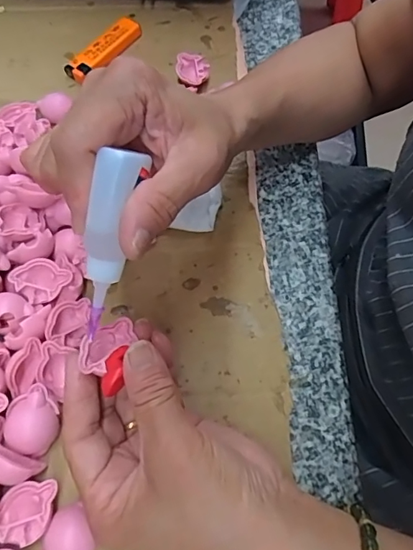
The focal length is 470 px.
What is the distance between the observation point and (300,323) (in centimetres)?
32.2

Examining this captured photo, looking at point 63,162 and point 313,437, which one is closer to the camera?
point 63,162

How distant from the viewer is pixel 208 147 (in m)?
0.214

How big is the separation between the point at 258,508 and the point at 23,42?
0.433 m

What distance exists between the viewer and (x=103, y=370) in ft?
0.795

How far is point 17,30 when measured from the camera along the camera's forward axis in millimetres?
440

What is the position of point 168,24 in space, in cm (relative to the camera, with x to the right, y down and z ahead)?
(-3.8, -25.0, 44.4)

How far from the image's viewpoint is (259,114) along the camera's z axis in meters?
0.275

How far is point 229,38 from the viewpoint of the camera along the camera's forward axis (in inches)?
17.15

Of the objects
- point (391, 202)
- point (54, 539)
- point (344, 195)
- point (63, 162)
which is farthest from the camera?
point (344, 195)

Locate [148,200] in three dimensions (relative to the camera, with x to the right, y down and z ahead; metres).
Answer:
(-0.025, -0.034, 0.202)

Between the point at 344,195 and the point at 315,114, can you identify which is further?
the point at 344,195

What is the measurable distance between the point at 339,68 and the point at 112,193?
0.224m

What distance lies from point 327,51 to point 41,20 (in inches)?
11.31

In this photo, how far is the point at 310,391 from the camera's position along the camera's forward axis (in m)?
0.305

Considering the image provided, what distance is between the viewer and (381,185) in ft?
1.533

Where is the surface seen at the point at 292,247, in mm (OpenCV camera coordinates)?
(64, -23, 345)

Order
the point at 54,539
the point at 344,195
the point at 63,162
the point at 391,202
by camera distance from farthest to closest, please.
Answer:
1. the point at 344,195
2. the point at 391,202
3. the point at 54,539
4. the point at 63,162

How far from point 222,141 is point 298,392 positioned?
168 mm

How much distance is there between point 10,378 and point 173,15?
14.41 inches

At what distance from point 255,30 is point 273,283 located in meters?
0.273

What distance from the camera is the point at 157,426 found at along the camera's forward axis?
222 mm
